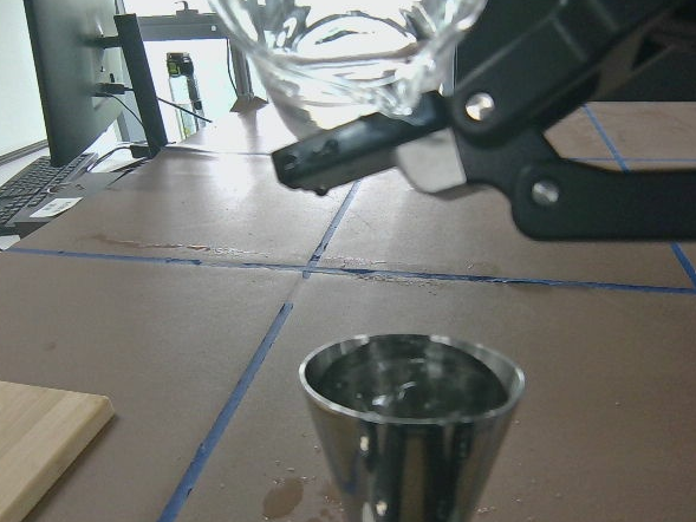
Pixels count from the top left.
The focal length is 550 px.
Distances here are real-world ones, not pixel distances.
How far is the point at (127, 430) from the point at (597, 441)?
Answer: My estimate is 338 mm.
What's the depth to the point at (547, 11)?
Answer: Around 99 mm.
Depth check: which is nearer the camera, the point at (103, 165) or the point at (127, 430)?
Answer: That would be the point at (127, 430).
In this picture, how far from the camera is the point at (534, 515)?
Answer: 325 mm.
how far away is the point at (597, 441) from the camera in this shot
Answer: I'd estimate 372 mm.
How far from the camera would you say the point at (179, 54) is?
Answer: That's 1283 mm.
